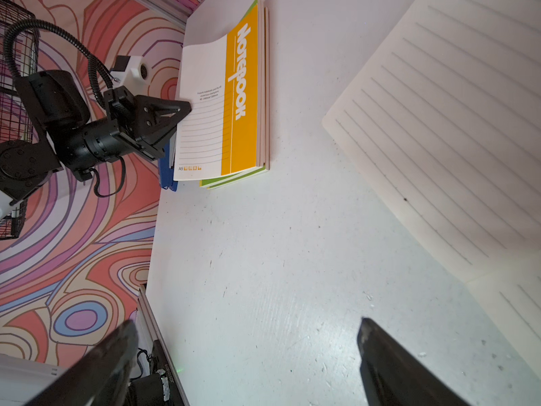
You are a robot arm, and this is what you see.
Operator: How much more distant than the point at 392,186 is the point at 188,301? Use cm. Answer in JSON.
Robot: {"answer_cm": 23.3}
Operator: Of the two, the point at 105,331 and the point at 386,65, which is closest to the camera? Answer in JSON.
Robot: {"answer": "point at 386,65"}
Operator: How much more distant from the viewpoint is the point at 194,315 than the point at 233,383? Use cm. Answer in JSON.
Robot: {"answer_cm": 9.7}
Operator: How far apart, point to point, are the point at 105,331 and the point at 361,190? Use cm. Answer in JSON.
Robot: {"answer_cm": 79.2}
